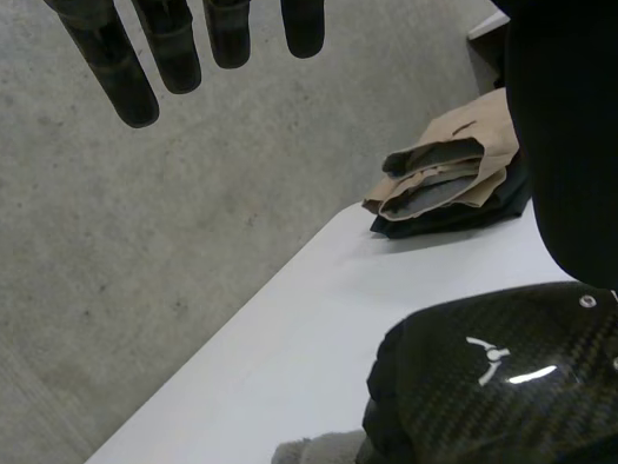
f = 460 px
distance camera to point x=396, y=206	26.7 inches
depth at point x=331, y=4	43.6 inches
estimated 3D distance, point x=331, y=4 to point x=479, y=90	30.4 inches
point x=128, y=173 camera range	27.6 inches
